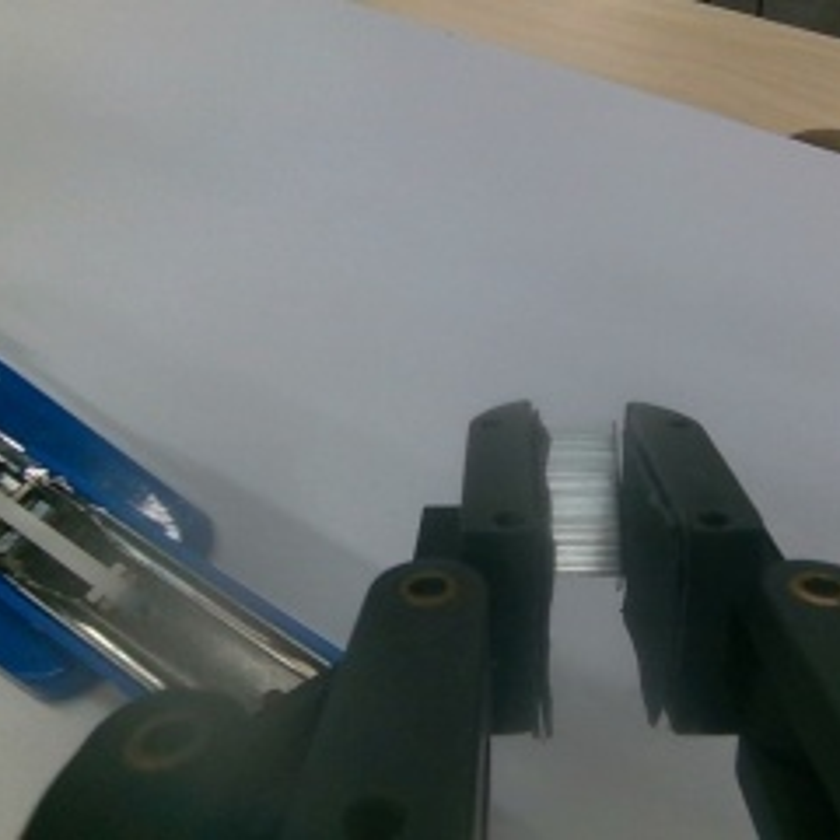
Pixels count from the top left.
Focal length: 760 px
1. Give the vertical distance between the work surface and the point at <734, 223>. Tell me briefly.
Its height is 0.0 centimeters.
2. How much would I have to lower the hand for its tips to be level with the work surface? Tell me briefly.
The tips are 6.5 centimeters up.
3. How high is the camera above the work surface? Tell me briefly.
The camera is at 16.2 centimeters.
